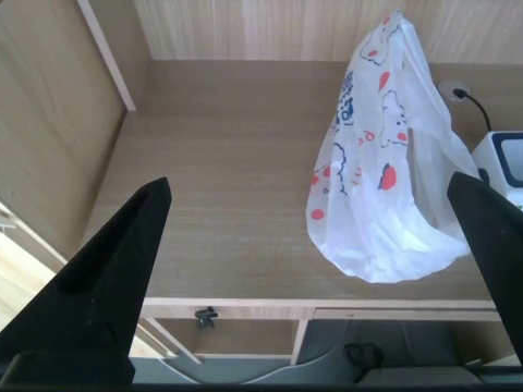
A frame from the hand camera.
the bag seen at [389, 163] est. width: 21.0 cm.
